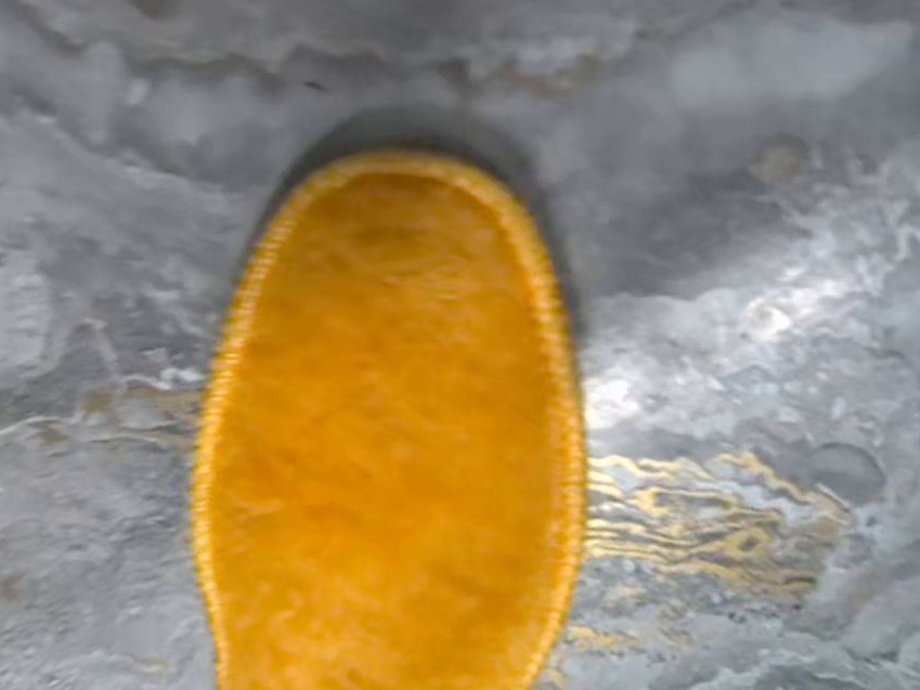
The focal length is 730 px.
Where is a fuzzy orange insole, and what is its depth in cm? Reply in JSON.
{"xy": [388, 512], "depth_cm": 14.2}
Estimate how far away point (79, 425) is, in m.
0.155
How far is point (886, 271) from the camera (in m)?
0.120
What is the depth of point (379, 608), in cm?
15.0
